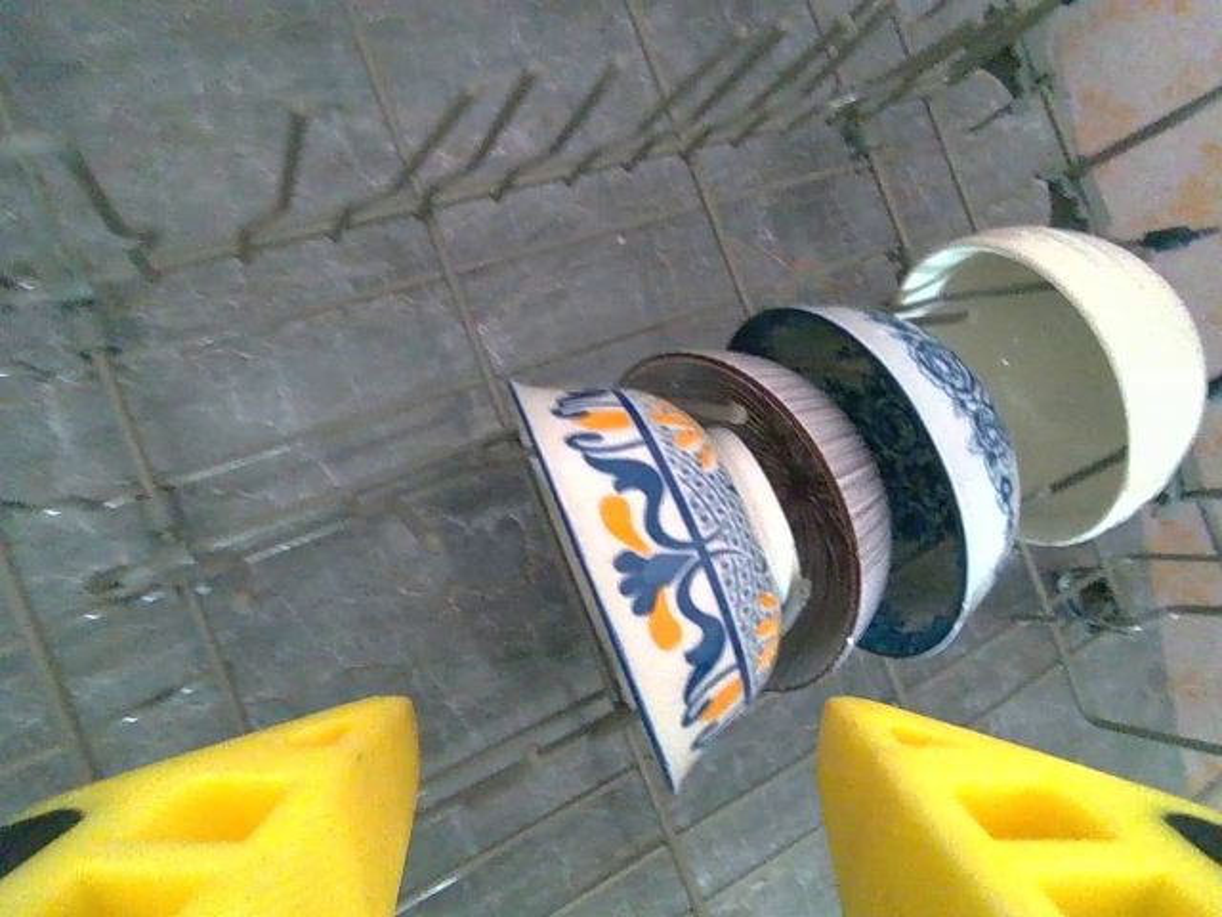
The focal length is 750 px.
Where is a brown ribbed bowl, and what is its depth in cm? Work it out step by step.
Location: (831, 507)
Edge pixels: (711, 351), (853, 643)
Size in pixels = √((853 − 711)² + (643 − 351)²) = 325 px
Actual size ≈ 9.0 cm
Distance from the camera = focal length × actual size ÷ size in pixels = 750 × 9.0 ÷ 325 = 20.8 cm
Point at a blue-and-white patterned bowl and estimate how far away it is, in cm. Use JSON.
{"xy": [925, 469], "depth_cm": 19.8}
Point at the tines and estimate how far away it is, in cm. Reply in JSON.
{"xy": [445, 132], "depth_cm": 30.2}
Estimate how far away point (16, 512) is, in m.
0.235
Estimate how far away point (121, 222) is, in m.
0.258
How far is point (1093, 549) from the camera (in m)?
0.391
